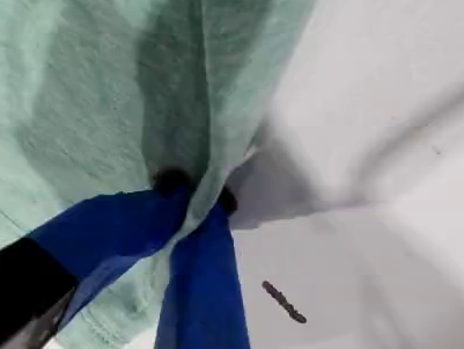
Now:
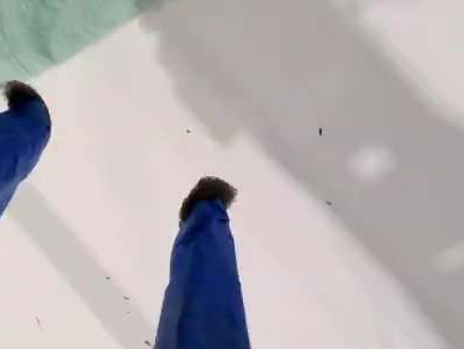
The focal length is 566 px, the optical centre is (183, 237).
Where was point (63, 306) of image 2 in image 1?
out of view
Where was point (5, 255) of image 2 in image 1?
out of view
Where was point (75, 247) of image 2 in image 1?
out of view
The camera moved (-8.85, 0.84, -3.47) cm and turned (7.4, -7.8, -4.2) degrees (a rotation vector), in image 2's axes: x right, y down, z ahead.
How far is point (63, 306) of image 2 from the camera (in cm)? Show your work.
Match in image 1: out of view, so can't triangulate
Estimated depth ~ 31.8 cm
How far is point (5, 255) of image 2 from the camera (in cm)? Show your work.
Match in image 1: out of view, so can't triangulate
Estimated depth ~ 31.7 cm
